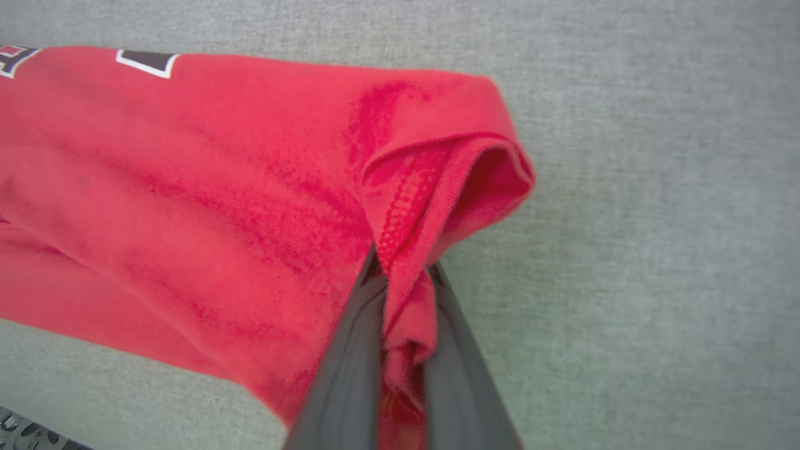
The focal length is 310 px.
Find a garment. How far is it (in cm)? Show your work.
Location: (188, 188)
Edges: (245, 387), (271, 59)
Apparent size = √((271 − 245)² + (387 − 59)²) = 329 px
Real size ≈ 13.0 cm
Distance = focal length × real size ÷ apparent size = 310 × 13.0 ÷ 329 = 12.2 cm
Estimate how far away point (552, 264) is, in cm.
10.3
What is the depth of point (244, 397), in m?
0.13
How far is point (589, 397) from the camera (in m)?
0.10
